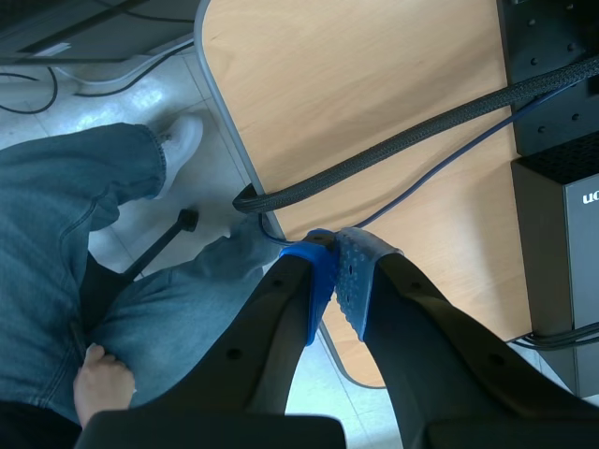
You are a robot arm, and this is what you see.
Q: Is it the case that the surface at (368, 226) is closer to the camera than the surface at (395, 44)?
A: Nope
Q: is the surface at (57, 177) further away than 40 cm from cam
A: Yep
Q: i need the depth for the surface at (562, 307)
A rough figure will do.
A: Depth: 35 cm.
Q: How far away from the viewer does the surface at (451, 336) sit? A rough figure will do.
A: That's 7 cm.
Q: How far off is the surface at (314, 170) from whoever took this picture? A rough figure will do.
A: The camera is 35 cm from the surface at (314, 170).
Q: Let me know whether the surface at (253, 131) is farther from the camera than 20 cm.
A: Yep
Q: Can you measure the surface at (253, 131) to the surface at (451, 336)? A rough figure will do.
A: Around 29 cm.
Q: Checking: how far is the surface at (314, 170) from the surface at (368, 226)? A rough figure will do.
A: That's roughly 8 cm.
